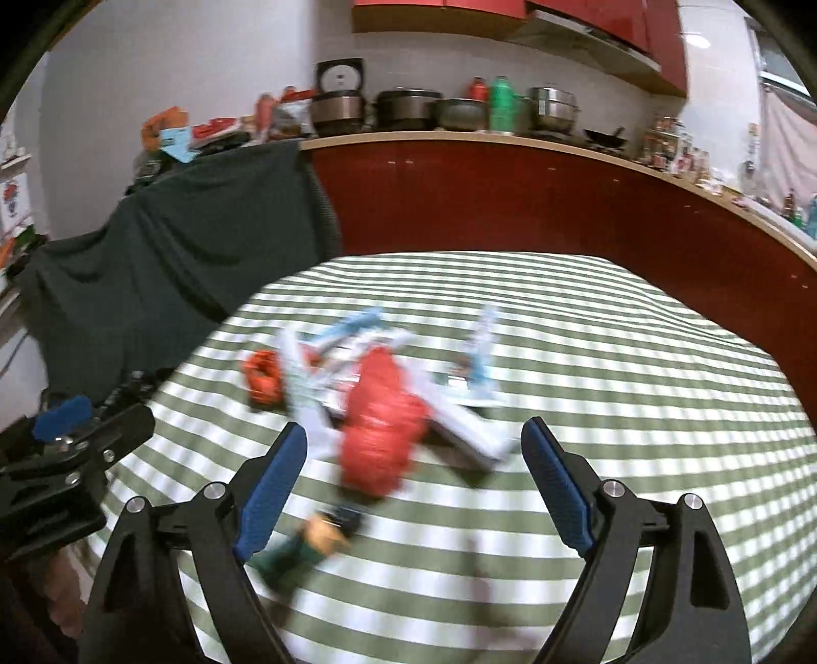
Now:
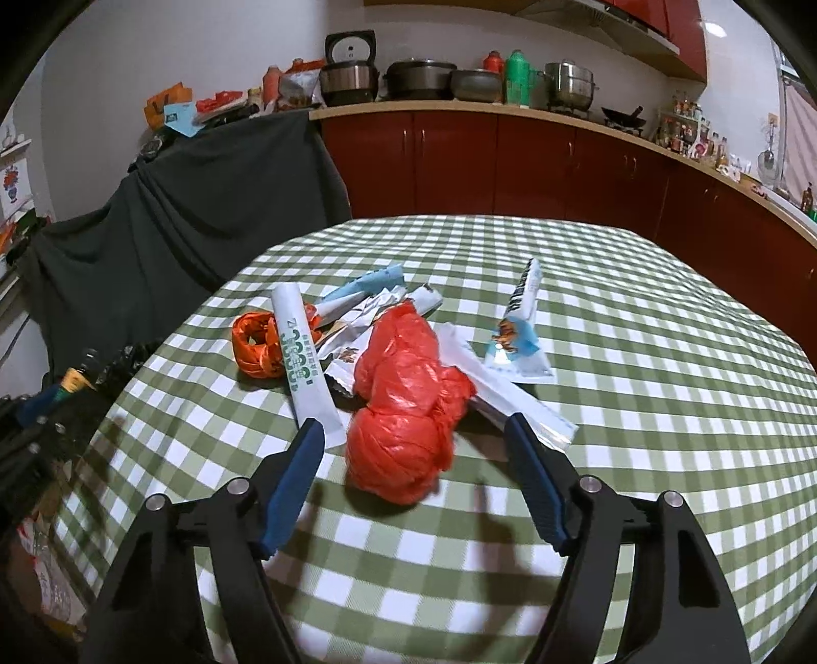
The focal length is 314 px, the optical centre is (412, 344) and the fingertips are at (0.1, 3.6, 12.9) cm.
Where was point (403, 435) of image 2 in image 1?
[374, 445]
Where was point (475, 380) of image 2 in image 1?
[433, 404]
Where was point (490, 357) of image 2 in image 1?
[450, 386]
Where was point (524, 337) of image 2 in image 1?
[476, 370]
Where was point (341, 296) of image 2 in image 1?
[330, 335]
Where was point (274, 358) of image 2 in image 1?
[276, 387]
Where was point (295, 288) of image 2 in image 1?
[292, 327]
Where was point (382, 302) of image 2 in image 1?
[364, 340]
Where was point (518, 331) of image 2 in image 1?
[471, 363]
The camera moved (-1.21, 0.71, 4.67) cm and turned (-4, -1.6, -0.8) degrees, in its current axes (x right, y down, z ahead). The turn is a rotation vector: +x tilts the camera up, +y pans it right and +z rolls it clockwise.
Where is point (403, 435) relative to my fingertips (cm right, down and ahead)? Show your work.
Match in image 1: (374, 445)
Lens distortion: small
Corrected for the turn = (374, 445) rotated by (4, 1.6, 0.8) degrees = (382, 421)
Parallax in x = 382 - 403 = -21 px
Pixels from centre = 382 - 412 = -30 px
Depth = (focal length · move right - pixels from centre · move ahead) / parallax = (314 · (-1.21) - (-30) · 4.67) / (-21) = (-379.94 - (-140.1)) / (-21) = -239.84 / (-21) = 11.4 cm
Right of the camera = (x - centre x) · depth / focal length = (403 - 412) · 11.4 / 314 = -0.3 cm
Down from the camera = (y - centre y) · depth / focal length = (435 - 344) · 11.4 / 314 = 3.3 cm
From the fingertips = (right, down, depth) - fingertips = (-0.3, 3.3, 11.4) - (0.1, 3.6, 12.9) = (-0.4, -0.3, -1.5) cm
Would the fingertips close on that exact spot? yes
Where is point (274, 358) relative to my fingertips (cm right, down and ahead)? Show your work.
Match in image 1: (276, 387)
Lens distortion: too large to triangulate
Estimated depth ≈ 16.4 cm
Right of the camera ≈ -7.7 cm
Down from the camera ≈ 0.8 cm
From the fingertips = (right, down, depth) - fingertips = (-7.7, 0.8, 16.4) - (0.1, 3.6, 12.9) = (-7.8, -2.8, 3.5) cm
Would the fingertips close on that exact spot? no
